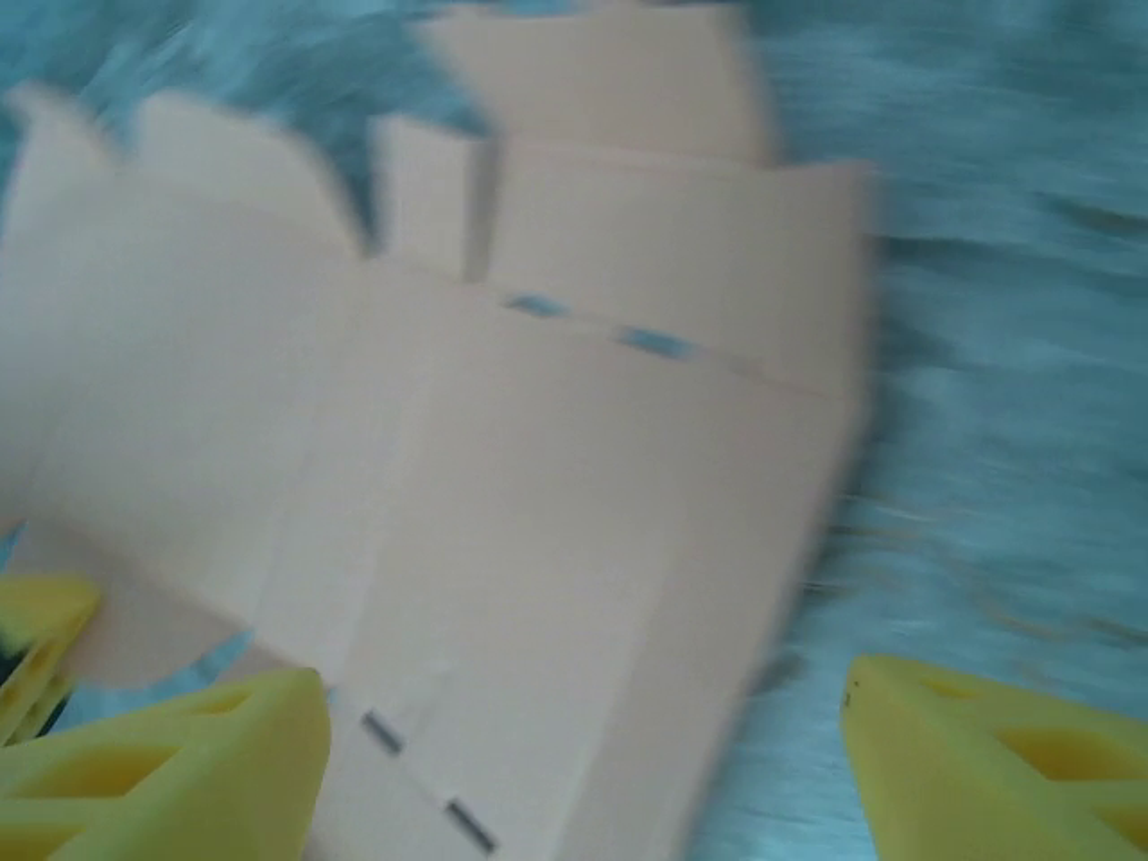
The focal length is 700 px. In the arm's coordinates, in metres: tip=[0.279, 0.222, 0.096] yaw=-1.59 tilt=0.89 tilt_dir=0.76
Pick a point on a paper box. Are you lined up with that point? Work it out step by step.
Paper box: at (531, 530)
Where the gripper would land if lowered straight down: (824, 627)
Offset right in the image ≈ -0.083 m
Offset up in the image ≈ 0.023 m
Image right, in the arm's axes = (cos(yaw), sin(yaw)) = (cos(-1.59), sin(-1.59)) = (-0.019, -1.000)
Image up, in the arm's axes = (-sin(yaw), cos(yaw)) = (1.000, -0.019)
Move = offset right * image right + offset up * image up = -0.083 * (-0.019, -1.000) + 0.023 * (1.000, -0.019) = (0.025, 0.083) m
Goal = tip + move = (0.279, 0.222) + (0.025, 0.083) = (0.304, 0.305) m
Distance to move = sqrt(0.025^2 + 0.083^2) = 0.087 m
Lined up (within 0.02 m)? 0.087 >= 0.02, so no
